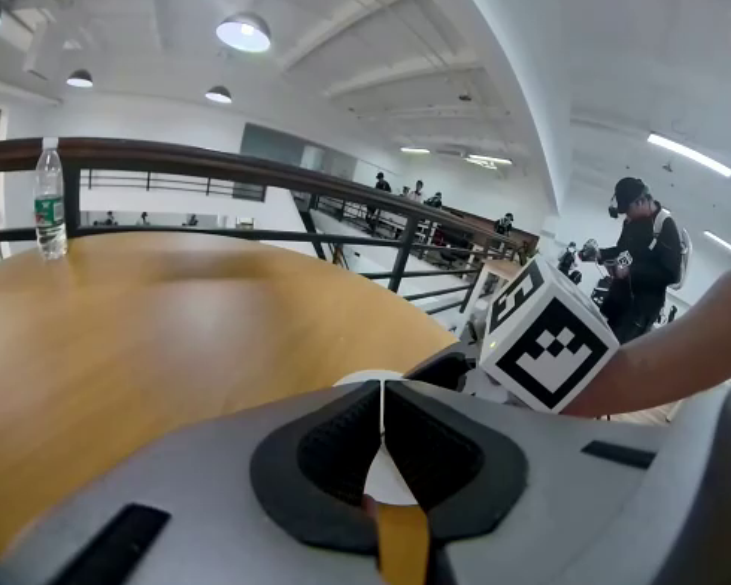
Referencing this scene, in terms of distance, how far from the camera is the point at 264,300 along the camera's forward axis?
1.209ft

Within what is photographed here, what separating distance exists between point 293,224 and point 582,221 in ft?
22.17

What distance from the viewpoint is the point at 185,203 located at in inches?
163.94

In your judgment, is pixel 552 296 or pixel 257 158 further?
pixel 257 158

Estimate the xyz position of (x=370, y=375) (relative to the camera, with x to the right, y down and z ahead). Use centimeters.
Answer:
(0.6, 10.0, 26.7)

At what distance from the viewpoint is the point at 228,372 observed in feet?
0.74

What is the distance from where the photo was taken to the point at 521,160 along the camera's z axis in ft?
13.59

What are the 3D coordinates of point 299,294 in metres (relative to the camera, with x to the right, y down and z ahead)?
(-0.125, 0.005, 0.418)

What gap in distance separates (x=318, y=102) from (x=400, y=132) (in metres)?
2.38

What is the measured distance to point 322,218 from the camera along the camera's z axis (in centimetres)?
564.2

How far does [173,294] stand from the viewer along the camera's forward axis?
30.4 centimetres

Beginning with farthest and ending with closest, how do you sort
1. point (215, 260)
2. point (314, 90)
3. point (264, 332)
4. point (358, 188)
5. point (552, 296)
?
point (314, 90) > point (358, 188) > point (215, 260) > point (264, 332) > point (552, 296)

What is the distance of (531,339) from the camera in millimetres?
107

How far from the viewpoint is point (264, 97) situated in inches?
154.50

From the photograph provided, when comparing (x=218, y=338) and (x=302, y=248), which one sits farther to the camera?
(x=302, y=248)

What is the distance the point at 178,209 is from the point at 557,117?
23.380 ft

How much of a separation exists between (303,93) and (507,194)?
5.91 m

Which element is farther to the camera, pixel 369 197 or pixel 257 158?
pixel 369 197

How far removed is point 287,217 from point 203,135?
2.85 meters

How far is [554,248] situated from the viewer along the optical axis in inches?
179.85

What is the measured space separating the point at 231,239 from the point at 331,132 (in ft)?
20.80

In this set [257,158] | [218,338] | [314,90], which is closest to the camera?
[218,338]

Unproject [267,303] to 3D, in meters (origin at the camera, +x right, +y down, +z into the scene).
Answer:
(-0.163, 0.020, 0.363)
